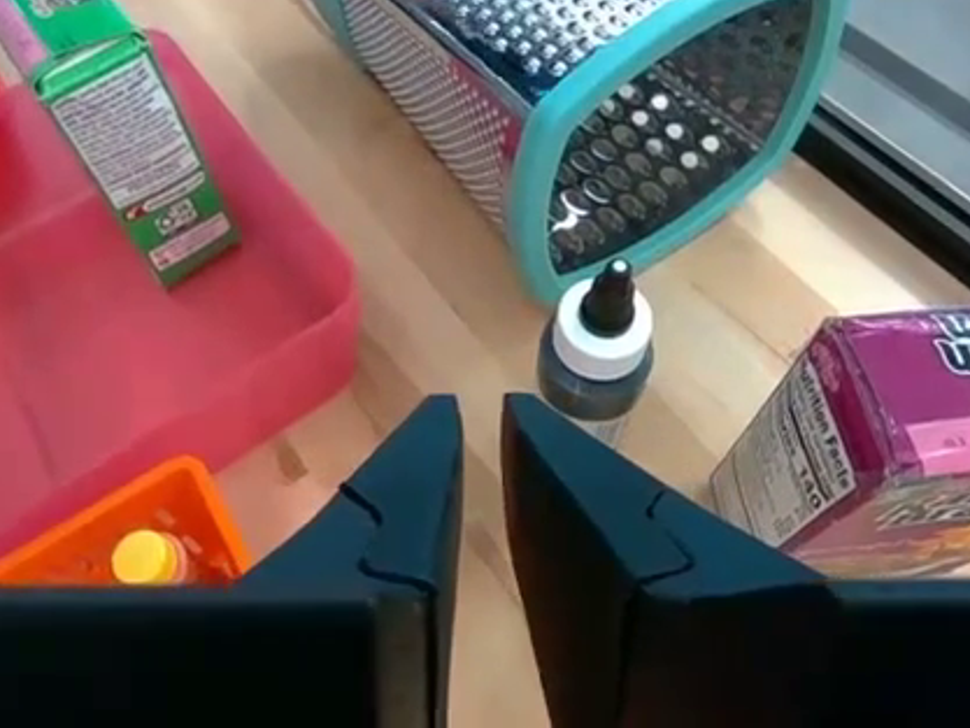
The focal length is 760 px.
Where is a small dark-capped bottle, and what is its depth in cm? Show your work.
Location: (594, 345)
Edges: (551, 318), (651, 368)
Span in the image = √((651 - 551)² + (368 - 318)²) = 112 px
Actual span ≈ 3.4 cm
Distance = focal length × actual span / span in the image = 760 × 3.4 / 112 = 23.1 cm
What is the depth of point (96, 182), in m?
0.277
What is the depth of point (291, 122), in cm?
39.5
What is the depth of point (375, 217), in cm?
36.0
